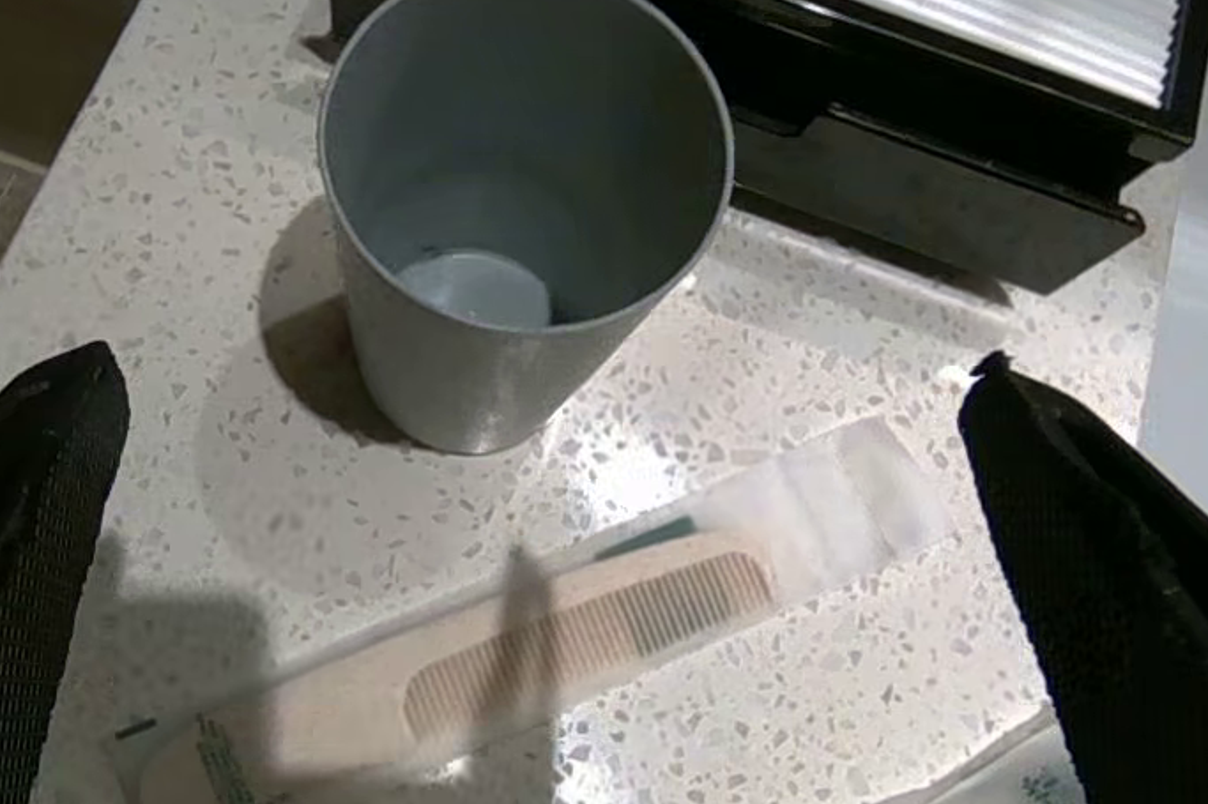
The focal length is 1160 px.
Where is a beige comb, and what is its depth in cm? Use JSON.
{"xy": [464, 677], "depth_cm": 29.0}
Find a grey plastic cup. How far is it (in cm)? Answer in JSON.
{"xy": [527, 138], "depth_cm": 26.8}
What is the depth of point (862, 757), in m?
0.293
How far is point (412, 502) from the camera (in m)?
0.304
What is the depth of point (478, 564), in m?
0.300
